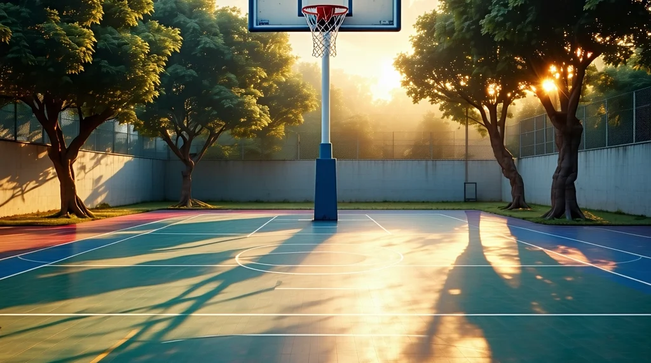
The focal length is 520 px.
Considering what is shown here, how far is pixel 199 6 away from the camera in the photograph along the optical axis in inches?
1006

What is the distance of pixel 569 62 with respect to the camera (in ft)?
57.9

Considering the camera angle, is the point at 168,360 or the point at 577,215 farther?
the point at 577,215

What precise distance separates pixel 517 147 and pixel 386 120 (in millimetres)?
26792

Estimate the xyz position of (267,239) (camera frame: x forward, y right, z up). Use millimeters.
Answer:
(12523, -1376, -1391)

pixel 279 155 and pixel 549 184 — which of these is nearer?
pixel 549 184

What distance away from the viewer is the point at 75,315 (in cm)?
561

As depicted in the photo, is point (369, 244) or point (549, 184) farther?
point (549, 184)

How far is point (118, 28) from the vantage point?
17.2 meters

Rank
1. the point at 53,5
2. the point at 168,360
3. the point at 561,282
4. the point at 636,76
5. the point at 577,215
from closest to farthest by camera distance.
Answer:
the point at 168,360 → the point at 561,282 → the point at 53,5 → the point at 577,215 → the point at 636,76

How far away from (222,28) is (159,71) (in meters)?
9.16

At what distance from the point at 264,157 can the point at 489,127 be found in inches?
581

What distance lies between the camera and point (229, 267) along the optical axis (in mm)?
8602

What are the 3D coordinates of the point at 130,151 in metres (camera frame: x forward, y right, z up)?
(29.53, -11.03, 1.67)

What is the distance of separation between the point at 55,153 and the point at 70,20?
538cm

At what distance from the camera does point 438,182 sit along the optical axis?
33.2 meters

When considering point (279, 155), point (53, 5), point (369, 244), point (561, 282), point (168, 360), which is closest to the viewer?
point (168, 360)

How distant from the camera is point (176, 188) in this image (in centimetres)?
3347

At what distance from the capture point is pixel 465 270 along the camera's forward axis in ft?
27.7

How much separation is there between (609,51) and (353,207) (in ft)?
45.1

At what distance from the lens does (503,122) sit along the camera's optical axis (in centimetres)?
2561

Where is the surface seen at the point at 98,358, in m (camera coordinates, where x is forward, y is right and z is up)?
(4.23, -1.84, -1.43)

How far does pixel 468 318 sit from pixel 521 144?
28903 millimetres
